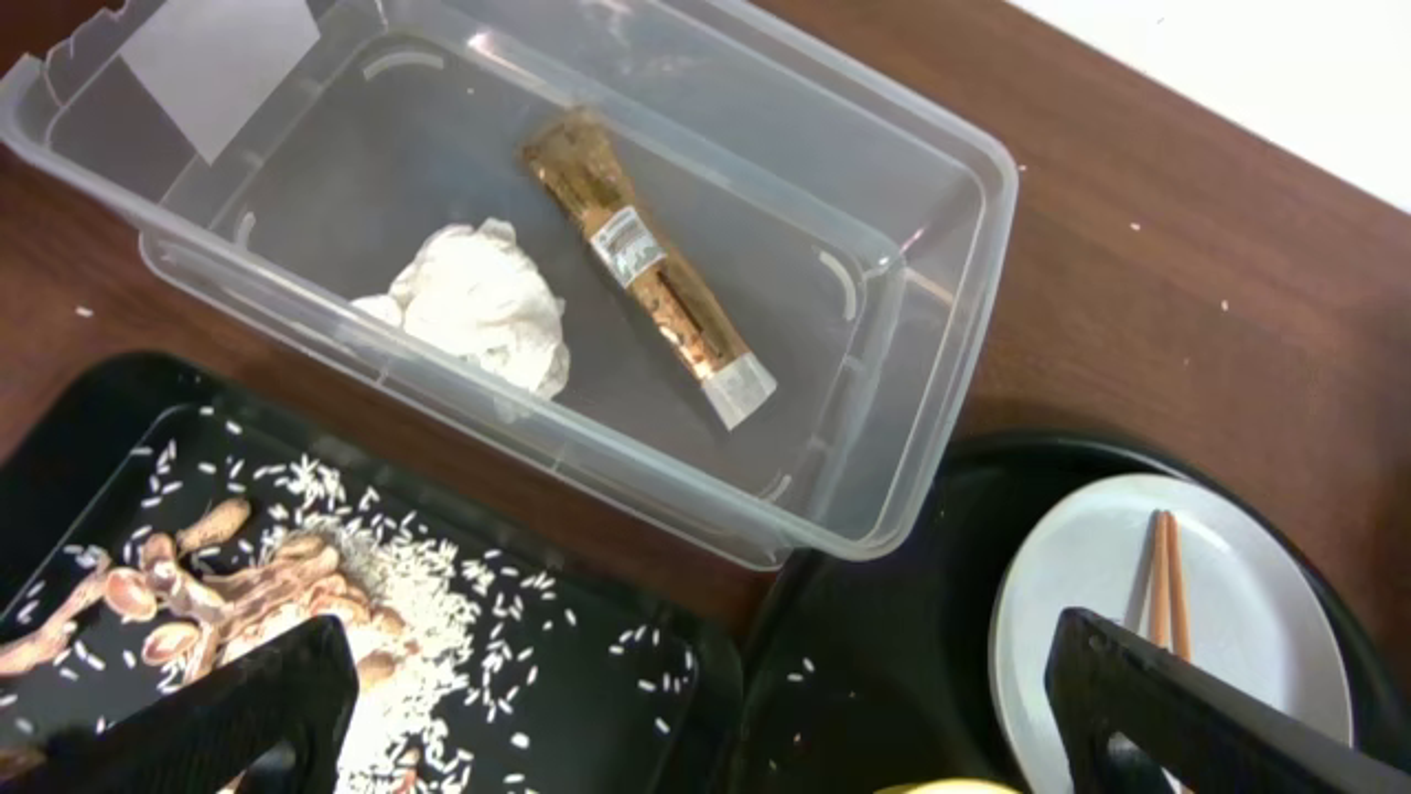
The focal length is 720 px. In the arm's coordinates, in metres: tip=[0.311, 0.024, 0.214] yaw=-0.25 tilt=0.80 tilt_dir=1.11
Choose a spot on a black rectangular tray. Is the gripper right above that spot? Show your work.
Black rectangular tray: at (144, 404)
Spot straight below the gripper: (597, 639)
Error right in the image ≈ -0.185 m
Error up in the image ≈ 0.088 m
Image right, in the arm's axes = (cos(yaw), sin(yaw)) = (cos(-0.25), sin(-0.25)) = (0.969, -0.247)
Image up, in the arm's axes = (-sin(yaw), cos(yaw)) = (0.247, 0.969)
Move = error right × image right + error up × image up = -0.185 × (0.969, -0.247) + 0.088 × (0.247, 0.969) = (-0.158, 0.131) m
New position = tip + move = (0.311, 0.024) + (-0.158, 0.131) = (0.153, 0.155) m
Length of the move = √((-0.158)² + 0.131²) = 0.205 m
Lined up (within 0.02 m)? 0.205 ≥ 0.02, so no
